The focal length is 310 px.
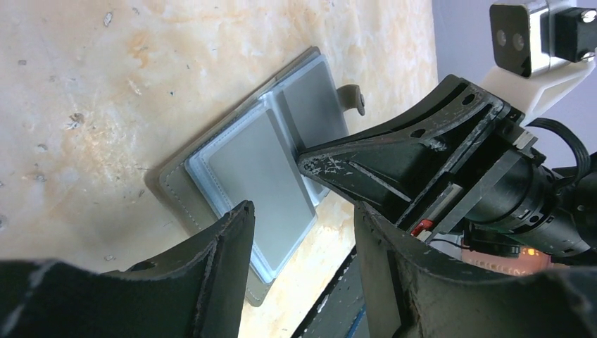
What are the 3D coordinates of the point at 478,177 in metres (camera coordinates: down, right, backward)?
(0.005, 0.104, -0.180)

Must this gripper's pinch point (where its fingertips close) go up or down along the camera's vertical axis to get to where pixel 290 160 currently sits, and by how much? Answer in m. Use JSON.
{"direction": "up", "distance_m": 0.025}

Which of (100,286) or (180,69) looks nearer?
(100,286)

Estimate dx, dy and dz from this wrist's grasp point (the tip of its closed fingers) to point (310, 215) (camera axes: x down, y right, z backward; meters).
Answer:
(0.014, 0.005, -0.065)

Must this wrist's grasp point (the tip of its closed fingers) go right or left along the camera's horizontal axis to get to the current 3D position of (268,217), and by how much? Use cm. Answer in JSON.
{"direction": "left", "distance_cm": 2.1}

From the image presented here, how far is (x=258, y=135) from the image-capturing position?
0.563 feet

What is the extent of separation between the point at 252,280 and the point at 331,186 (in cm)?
7.9

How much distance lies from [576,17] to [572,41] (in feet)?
0.038

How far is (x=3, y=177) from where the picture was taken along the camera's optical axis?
3.84 inches

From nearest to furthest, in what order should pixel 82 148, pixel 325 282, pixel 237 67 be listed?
1. pixel 82 148
2. pixel 237 67
3. pixel 325 282

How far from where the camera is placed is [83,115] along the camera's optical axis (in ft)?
0.376

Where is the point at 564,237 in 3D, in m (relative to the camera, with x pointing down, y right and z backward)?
(0.047, 0.178, -0.205)

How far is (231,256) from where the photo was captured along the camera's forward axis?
0.102m

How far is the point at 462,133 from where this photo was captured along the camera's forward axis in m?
0.179

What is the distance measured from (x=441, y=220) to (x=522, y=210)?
0.193 ft

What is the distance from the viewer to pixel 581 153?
0.203 m

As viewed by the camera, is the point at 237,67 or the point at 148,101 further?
the point at 237,67

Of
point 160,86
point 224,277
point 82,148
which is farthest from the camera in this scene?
point 160,86

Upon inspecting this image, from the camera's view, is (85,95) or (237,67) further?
(237,67)

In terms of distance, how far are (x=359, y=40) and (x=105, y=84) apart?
0.785 ft

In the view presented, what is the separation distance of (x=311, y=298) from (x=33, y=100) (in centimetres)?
21.5

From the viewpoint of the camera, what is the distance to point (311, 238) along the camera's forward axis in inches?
9.58

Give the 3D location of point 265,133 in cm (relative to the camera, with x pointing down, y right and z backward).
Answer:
(-2.1, -2.2, -17.6)

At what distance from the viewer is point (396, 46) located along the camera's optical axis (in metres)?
0.378

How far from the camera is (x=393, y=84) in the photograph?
1.223ft

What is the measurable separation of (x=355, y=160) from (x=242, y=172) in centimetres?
7.5

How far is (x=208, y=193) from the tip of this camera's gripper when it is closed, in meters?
0.048
